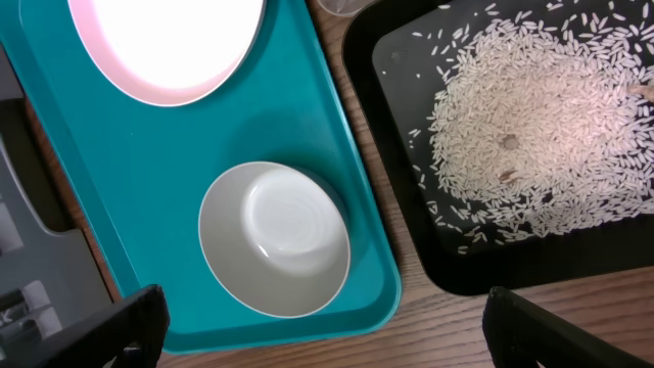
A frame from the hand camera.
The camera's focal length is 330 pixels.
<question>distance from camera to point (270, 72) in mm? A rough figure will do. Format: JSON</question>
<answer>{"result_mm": 257}</answer>
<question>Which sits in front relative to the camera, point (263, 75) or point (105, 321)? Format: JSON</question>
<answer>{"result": "point (105, 321)"}</answer>
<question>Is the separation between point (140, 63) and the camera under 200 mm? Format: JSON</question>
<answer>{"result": false}</answer>
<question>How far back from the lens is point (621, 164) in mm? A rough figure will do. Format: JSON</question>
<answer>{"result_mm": 197}</answer>
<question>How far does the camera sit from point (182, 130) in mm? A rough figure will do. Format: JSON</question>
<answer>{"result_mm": 297}</answer>
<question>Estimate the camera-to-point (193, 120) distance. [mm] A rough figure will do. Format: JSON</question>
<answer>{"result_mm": 291}</answer>
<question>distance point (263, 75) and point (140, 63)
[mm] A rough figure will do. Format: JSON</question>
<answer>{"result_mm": 115}</answer>
